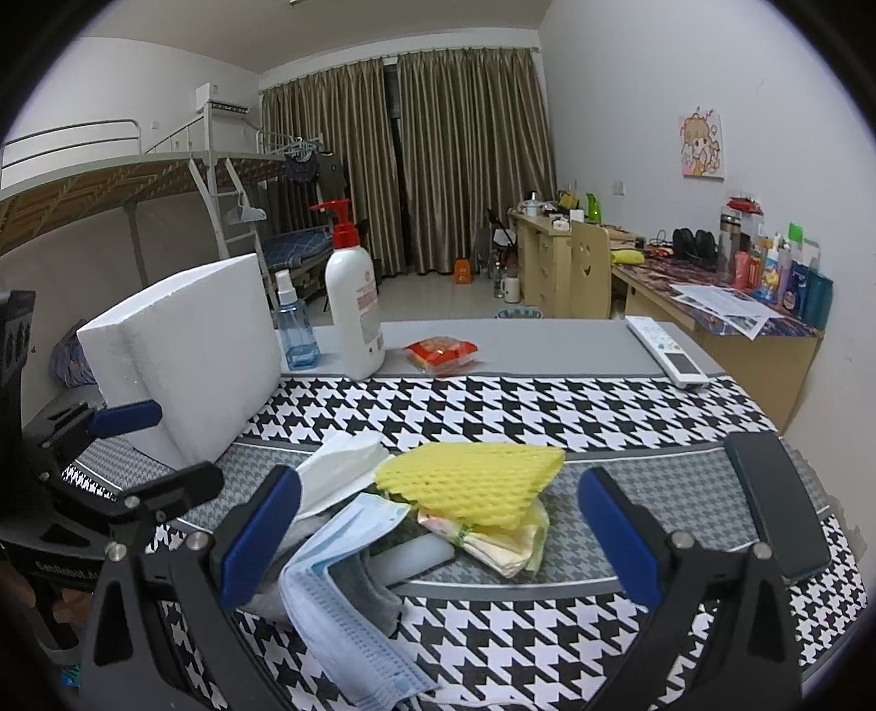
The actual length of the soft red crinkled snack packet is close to 0.078 meters.
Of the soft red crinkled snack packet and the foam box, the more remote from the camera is the soft red crinkled snack packet.
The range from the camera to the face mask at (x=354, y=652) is 0.113 meters.
